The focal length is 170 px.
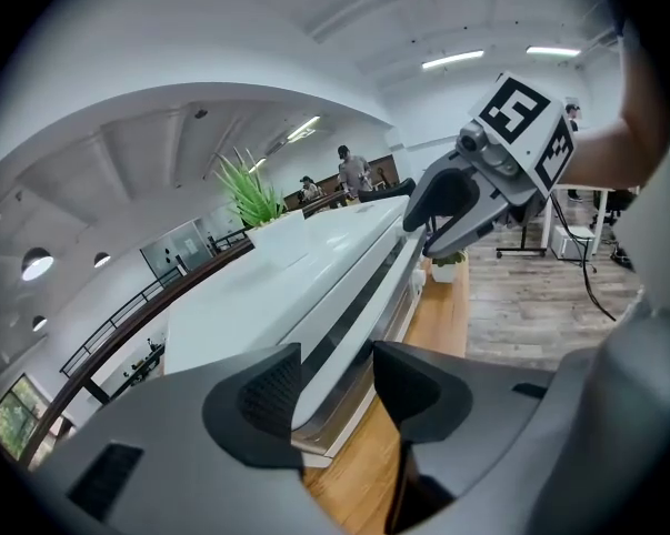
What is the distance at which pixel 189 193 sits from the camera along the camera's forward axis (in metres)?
3.831

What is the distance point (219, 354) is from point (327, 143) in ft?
17.543

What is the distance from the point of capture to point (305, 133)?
3.741 m

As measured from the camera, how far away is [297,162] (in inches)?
177.71

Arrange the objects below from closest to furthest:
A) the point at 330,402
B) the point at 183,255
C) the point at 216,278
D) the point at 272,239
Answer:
the point at 330,402
the point at 272,239
the point at 216,278
the point at 183,255

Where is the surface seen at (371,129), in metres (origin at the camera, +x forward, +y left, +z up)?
(3.542, -0.949, 3.593)

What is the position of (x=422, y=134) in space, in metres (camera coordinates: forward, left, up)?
(3.117, -2.122, 3.207)

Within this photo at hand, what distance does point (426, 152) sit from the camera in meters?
3.330

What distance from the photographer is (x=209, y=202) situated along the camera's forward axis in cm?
432.0

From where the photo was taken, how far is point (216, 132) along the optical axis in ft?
8.027

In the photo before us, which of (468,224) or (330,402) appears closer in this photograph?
(330,402)

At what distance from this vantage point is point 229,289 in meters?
0.176

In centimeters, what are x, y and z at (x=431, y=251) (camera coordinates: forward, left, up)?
(16.1, -10.1, 1.7)

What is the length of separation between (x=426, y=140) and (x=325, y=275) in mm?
4853

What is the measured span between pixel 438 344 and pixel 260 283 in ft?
1.131

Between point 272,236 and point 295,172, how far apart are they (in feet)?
18.095

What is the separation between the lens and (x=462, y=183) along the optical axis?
14.8cm

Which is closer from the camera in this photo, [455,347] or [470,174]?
[470,174]

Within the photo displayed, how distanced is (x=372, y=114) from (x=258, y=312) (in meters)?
3.843

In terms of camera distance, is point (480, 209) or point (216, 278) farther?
point (216, 278)

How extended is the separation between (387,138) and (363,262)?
16.052 ft

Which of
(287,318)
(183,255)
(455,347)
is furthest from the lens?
(183,255)

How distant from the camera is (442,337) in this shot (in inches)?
11.85
